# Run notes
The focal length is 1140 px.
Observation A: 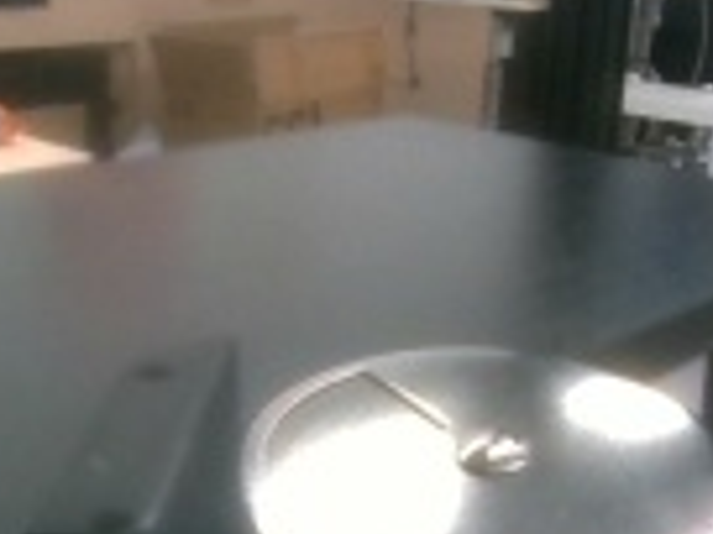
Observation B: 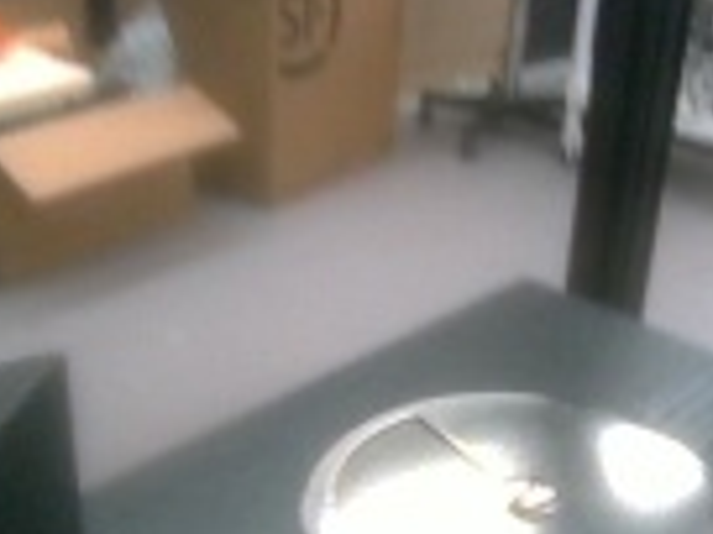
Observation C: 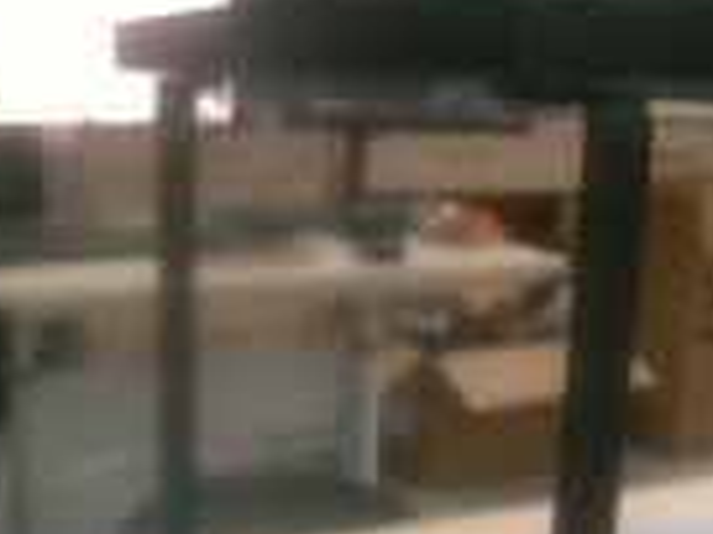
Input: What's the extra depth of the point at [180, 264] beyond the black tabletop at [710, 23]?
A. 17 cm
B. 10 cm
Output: A
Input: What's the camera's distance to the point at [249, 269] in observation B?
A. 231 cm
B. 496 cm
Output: A
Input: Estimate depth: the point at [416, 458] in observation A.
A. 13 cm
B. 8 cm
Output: B
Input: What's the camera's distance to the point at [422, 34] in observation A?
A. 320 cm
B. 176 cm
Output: A
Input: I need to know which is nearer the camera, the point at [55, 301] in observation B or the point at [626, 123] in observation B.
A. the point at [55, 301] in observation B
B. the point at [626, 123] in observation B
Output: B
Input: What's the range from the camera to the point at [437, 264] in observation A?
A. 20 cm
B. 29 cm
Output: B
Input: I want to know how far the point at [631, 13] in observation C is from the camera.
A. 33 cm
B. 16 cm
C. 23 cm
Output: B
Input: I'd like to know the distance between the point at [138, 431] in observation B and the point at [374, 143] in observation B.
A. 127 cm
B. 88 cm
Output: A
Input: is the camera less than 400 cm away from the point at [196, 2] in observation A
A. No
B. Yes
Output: B
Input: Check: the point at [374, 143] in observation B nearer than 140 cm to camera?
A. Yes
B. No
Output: B
